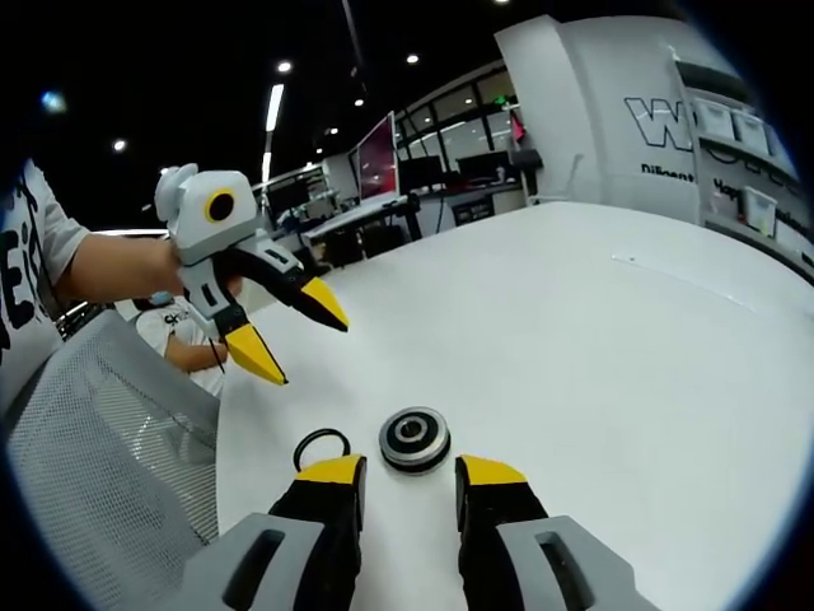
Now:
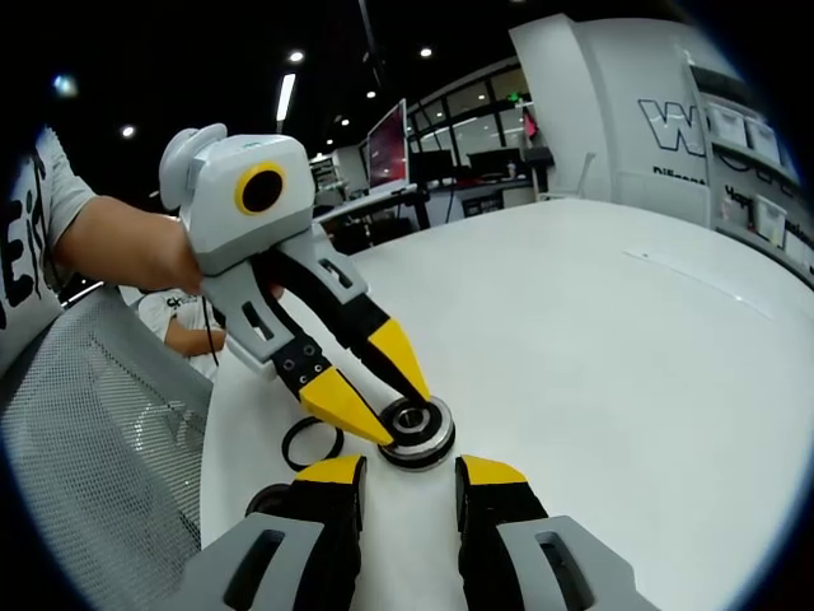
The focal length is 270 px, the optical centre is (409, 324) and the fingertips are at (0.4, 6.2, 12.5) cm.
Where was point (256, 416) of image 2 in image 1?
[266, 430]
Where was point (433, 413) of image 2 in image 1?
[430, 423]
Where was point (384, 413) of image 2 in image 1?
[386, 424]
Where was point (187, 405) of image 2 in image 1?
[189, 417]
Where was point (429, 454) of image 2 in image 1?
[427, 460]
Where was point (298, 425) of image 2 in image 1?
[308, 438]
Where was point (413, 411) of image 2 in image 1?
[413, 422]
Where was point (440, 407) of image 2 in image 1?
[437, 418]
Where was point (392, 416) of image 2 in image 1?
[393, 427]
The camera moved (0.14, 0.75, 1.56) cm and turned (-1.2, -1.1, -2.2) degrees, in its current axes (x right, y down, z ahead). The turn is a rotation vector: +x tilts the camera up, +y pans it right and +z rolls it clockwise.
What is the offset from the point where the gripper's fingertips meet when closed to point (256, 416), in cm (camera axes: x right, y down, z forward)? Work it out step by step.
Match in image 1: (266, 430)
Lens distortion: large, but it has little effect on this depth
Without the rotation = (266, 430) rotated by (1.2, 1.1, 2.2) degrees = (270, 417)
Disparity in x = 270 - 256 = 14 px
Pixels from centre = 270 - 409 = -139 px
Depth = (focal length * move right - pixels from centre * move ahead) / disparity = (270 * 0.14 - (-139) * 1.56) / 14 = (37.8 - (-216.84)) / 14 = 254.64 / 14 = 18.2 cm
Right of the camera: about -12.3 cm
Down from the camera: about 7.4 cm
From the fingertips = (right, down, depth) - fingertips = (-12.3, 7.4, 18.2) - (0.4, 6.2, 12.5) = (-12.7, 1.2, 5.7) cm
Is that point where the fingertips would close? no
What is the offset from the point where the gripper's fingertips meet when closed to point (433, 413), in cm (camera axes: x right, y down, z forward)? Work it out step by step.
Match in image 1: (430, 423)
Lens distortion: small
Without the rotation = (430, 423) rotated by (1.2, 1.1, 2.2) degrees = (431, 418)
Disparity in y = 418 - 413 = 5 px, too small to triangulate
Estimated depth: about 13.2 cm
Right of the camera: about 1.2 cm
Down from the camera: about 4.5 cm
From the fingertips = (right, down, depth) - fingertips = (1.2, 4.5, 13.2) - (0.4, 6.2, 12.5) = (0.8, -1.7, 0.7) cm
Is that point where the fingertips would close? maybe
